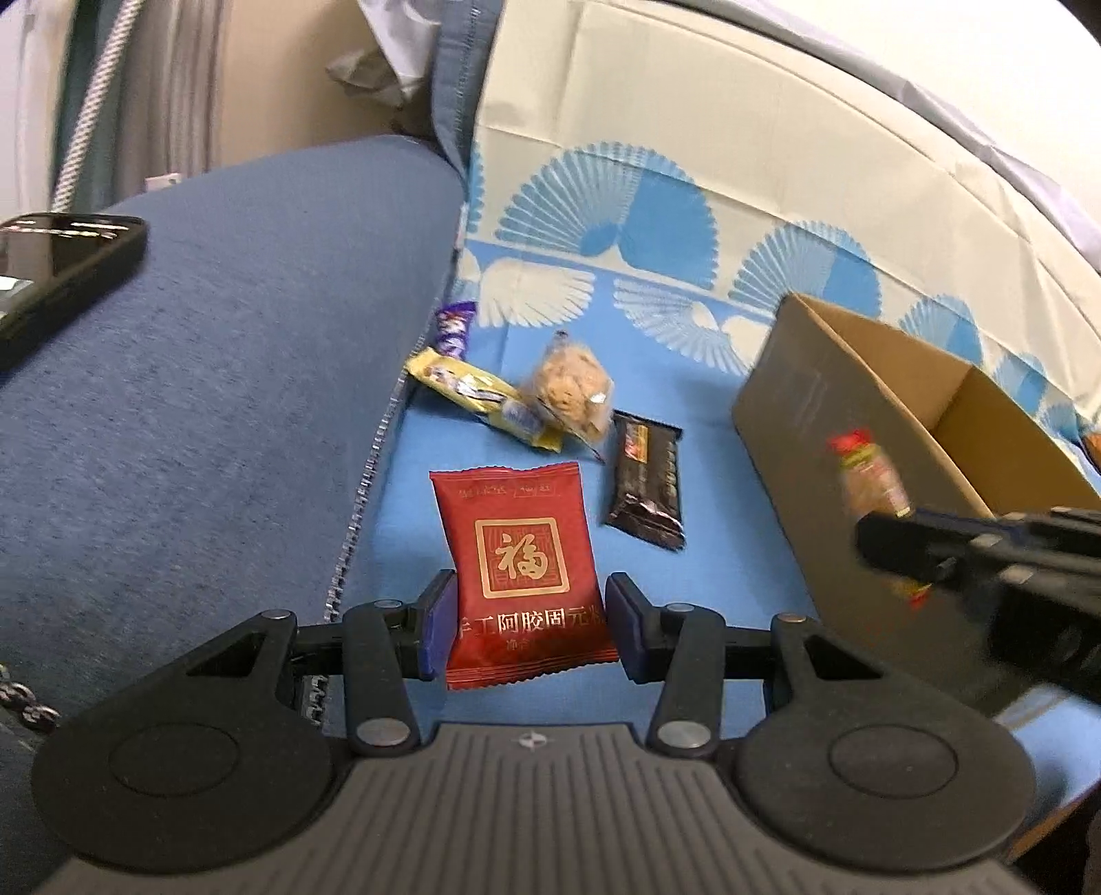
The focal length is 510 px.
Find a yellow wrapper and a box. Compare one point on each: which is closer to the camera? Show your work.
Yellow wrapper: pixel (475, 390), depth ≈ 35.1 cm
Box: pixel (835, 371), depth ≈ 29.6 cm
Depths: 29.6 < 35.1
Closer: box
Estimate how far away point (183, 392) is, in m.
0.10
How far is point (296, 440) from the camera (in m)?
0.15
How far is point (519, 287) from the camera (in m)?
0.56
